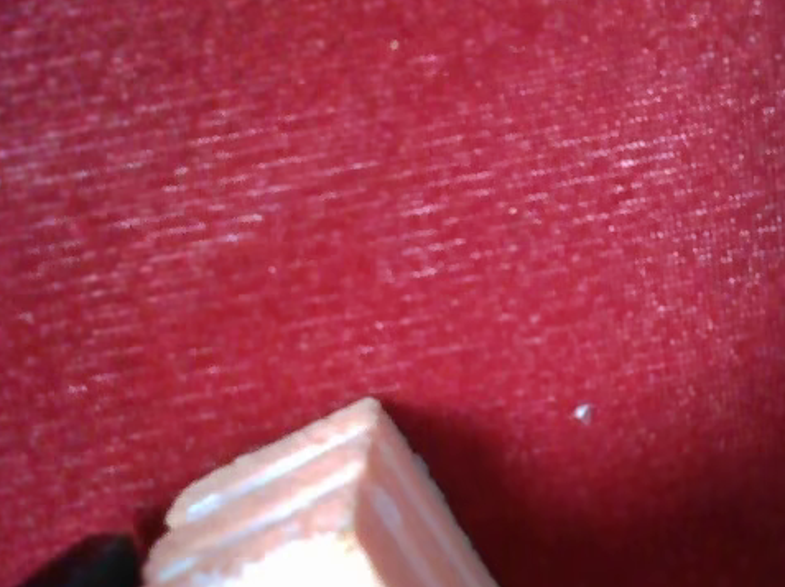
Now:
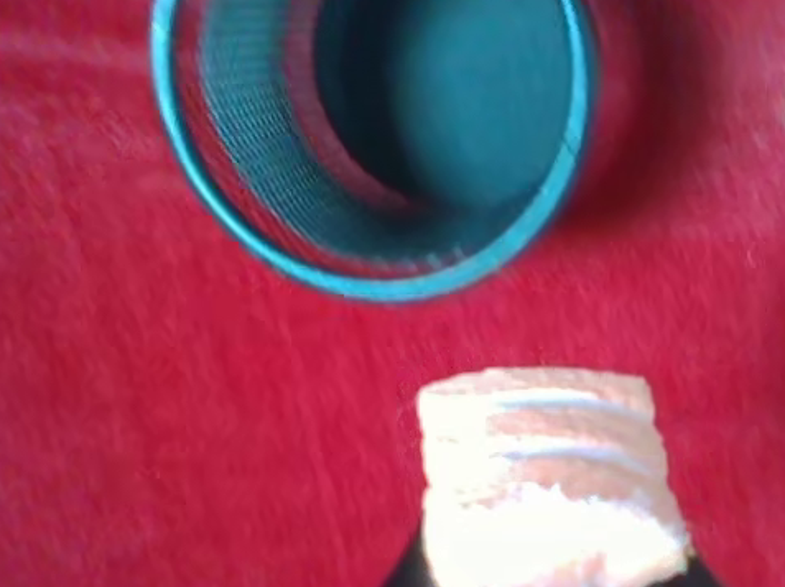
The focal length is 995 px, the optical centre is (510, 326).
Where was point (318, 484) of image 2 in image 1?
out of view
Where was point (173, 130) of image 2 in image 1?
out of view
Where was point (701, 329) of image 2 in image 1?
out of view
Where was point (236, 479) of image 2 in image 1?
out of view
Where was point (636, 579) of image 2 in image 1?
out of view
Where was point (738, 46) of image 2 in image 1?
out of view
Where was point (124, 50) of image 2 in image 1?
out of view
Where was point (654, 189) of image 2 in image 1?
out of view
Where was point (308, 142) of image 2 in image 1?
out of view
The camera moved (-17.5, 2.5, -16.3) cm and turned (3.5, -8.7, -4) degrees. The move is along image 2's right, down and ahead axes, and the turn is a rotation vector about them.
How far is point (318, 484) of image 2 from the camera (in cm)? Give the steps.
Same point in image 1: out of view, so can't triangulate
Depth by eye ≈ 33.3 cm
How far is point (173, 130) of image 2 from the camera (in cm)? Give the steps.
Same point in image 1: out of view, so can't triangulate
Depth by eye ≈ 20.4 cm
